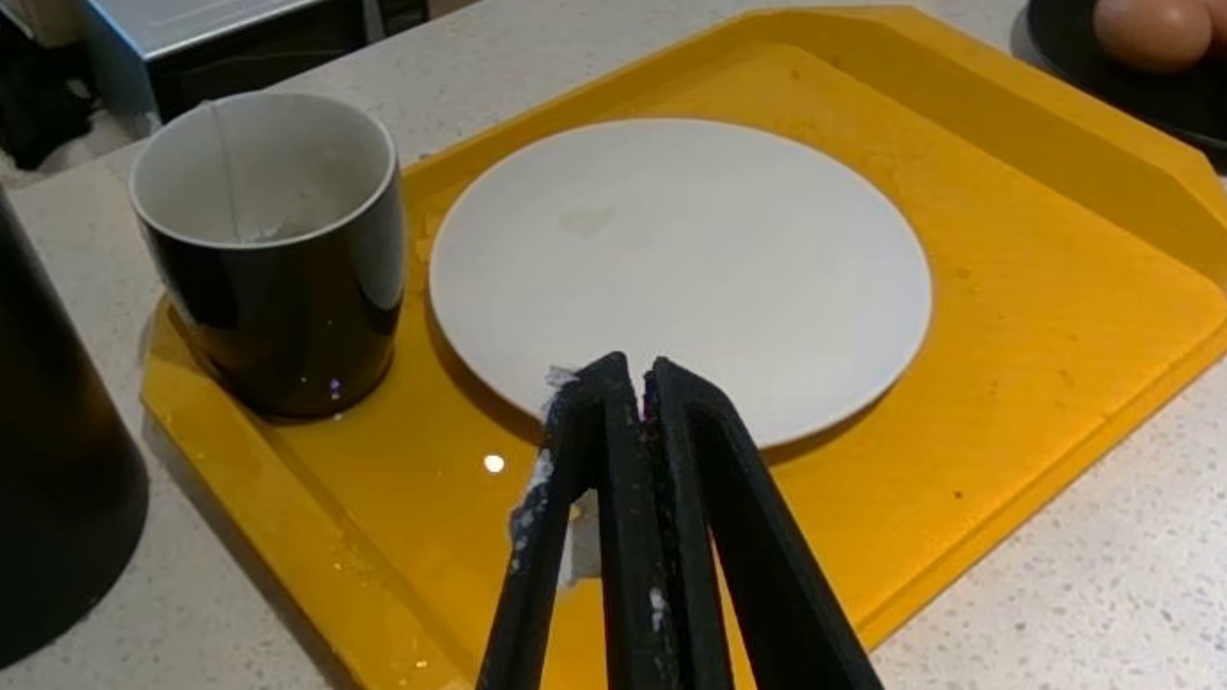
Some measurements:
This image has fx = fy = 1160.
Q1. Is it true that the yellow tray at pixel x=1062, y=258 is anywhere but the left half of the image?
A1. Yes

Q2. Suppose a robot must pull the mug, not push it, so it lines up with the image centre. Which side of the mug should the gripper hold, left or right?
A2. Right

